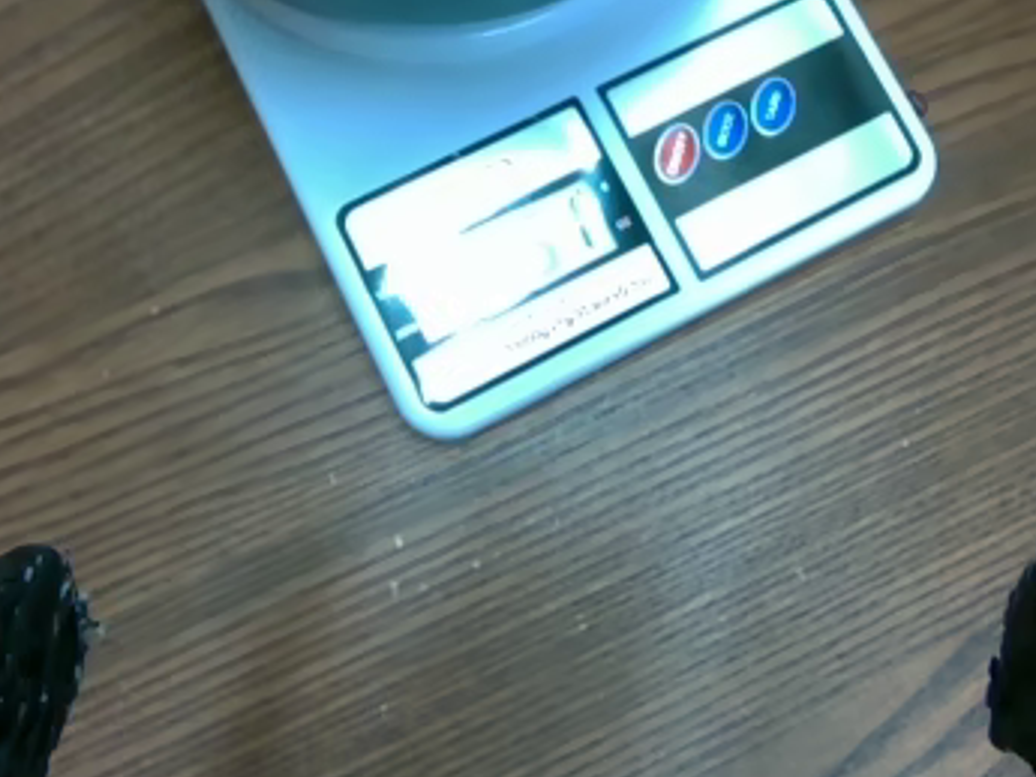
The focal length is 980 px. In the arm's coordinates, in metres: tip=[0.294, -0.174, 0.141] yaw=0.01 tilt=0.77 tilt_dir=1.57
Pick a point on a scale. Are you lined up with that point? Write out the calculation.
Scale: at (572, 166)
Where the gripper would land if lowered straight down: (542, 590)
Error right in the picture ≈ 0.005 m
Error up in the picture ≈ 0.101 m
Picture right, in the arm's axes = (cos(yaw), sin(yaw)) = (cos(0.01), sin(0.01)) = (1.000, 0.010)
Picture up, in the arm's axes = (-sin(yaw), cos(yaw)) = (-0.010, 1.000)
Move = error right × picture right + error up × picture up = 0.005 × (1.000, 0.010) + 0.101 × (-0.010, 1.000) = (0.004, 0.101) m
New position = tip + move = (0.294, -0.174) + (0.004, 0.101) = (0.298, -0.073) m
Distance to move = √(0.004² + 0.101²) = 0.101 m
Lined up (within 0.02 m)? 0.101 ≥ 0.02, so no
